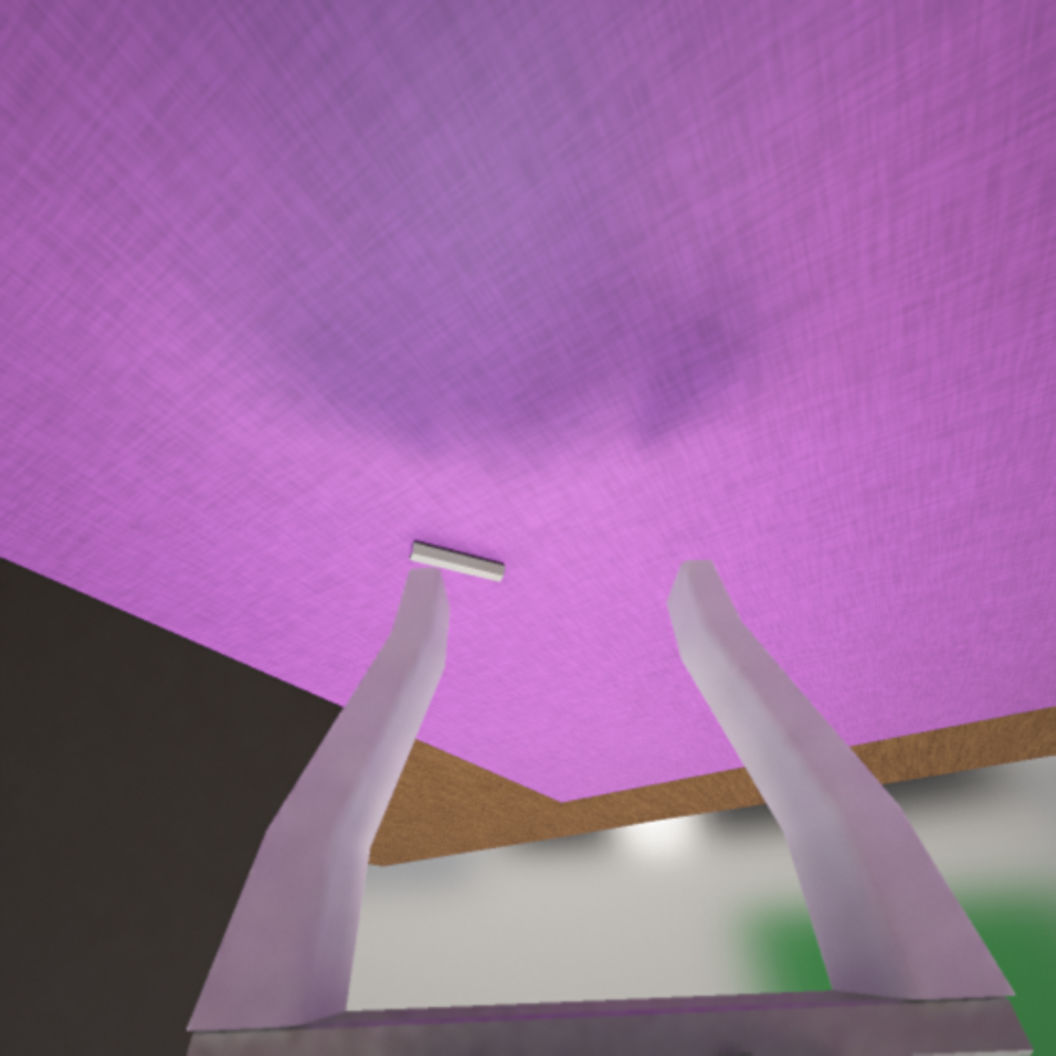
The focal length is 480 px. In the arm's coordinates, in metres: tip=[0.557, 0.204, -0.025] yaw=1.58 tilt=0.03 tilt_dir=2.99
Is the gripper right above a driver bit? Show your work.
Driver bit: pixel (457, 561)
Going straight down, the gripper lands at: (547, 463)
Offset right in the image ≈ -0.035 m
Offset up in the image ≈ -0.044 m
Image right, in the arm's axes = (cos(yaw), sin(yaw)) = (cos(1.58), sin(1.58)) = (-0.009, 1.000)
Image up, in the arm's axes = (-sin(yaw), cos(yaw)) = (-1.000, -0.009)
Move = offset right · image right + offset up · image up = -0.035 · (-0.009, 1.000) + (-0.044) · (-1.000, -0.009) = (0.044, -0.035) m
Target = tip + move = (0.557, 0.204) + (0.044, -0.035) = (0.601, 0.169) m
Length of the move = √(0.044² + (-0.035)²) = 0.056 m
Lined up (within 0.02 m)? 0.056 ≥ 0.02, so no
